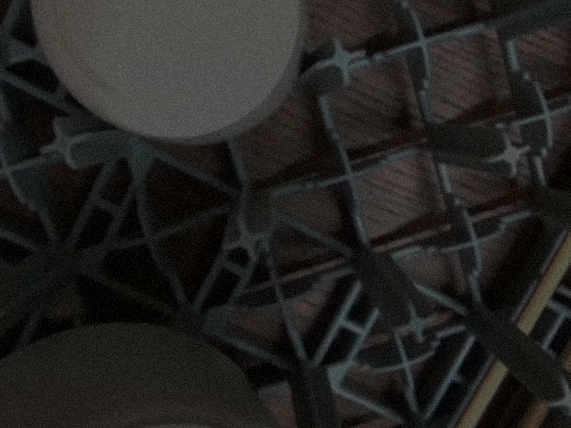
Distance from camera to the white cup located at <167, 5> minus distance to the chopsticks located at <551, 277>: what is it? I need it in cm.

-11.0 cm

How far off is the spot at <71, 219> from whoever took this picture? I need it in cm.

25.4 cm

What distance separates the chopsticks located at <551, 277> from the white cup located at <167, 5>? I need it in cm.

18.3 cm

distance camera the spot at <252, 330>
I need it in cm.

26.2 cm

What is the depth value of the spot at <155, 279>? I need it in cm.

25.8 cm

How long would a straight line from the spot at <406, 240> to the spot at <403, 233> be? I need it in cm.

0.4 cm

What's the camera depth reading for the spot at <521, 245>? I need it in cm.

27.1 cm

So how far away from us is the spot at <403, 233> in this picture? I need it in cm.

26.8 cm

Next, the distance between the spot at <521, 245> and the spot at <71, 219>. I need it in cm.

18.3 cm

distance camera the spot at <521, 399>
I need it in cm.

27.5 cm

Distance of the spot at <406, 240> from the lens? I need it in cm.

26.5 cm

